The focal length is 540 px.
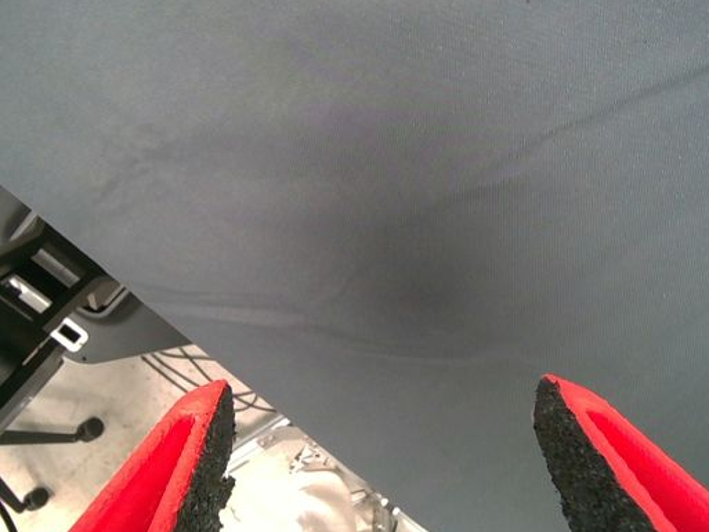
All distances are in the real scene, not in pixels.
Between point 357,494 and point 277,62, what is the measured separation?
4.773 feet

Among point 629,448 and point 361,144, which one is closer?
point 629,448

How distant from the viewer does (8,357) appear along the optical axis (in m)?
0.480

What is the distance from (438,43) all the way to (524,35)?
3.5 cm

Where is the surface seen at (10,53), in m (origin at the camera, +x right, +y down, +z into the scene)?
(-0.151, -0.093, 0.225)

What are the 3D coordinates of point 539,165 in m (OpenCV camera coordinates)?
(0.083, -0.045, 0.241)

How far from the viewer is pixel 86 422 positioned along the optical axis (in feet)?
5.075

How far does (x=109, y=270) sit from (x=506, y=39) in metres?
0.218

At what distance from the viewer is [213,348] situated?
29.1 centimetres

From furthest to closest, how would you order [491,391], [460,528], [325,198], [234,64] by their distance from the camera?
1. [460,528]
2. [491,391]
3. [325,198]
4. [234,64]

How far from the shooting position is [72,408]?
1548mm

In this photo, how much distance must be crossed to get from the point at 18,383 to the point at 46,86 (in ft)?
1.141

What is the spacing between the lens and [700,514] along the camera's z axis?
6.5 centimetres

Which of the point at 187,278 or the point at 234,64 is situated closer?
the point at 234,64

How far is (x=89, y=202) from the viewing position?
255mm

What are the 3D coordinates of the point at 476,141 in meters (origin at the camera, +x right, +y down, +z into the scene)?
(0.054, -0.055, 0.238)

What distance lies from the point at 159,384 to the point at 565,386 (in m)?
1.563

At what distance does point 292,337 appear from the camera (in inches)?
11.23

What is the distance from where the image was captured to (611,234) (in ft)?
0.835

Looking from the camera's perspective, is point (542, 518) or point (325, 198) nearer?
point (325, 198)

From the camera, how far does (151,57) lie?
225mm

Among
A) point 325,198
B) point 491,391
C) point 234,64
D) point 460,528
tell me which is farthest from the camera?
point 460,528

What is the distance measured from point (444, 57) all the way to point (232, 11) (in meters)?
0.089
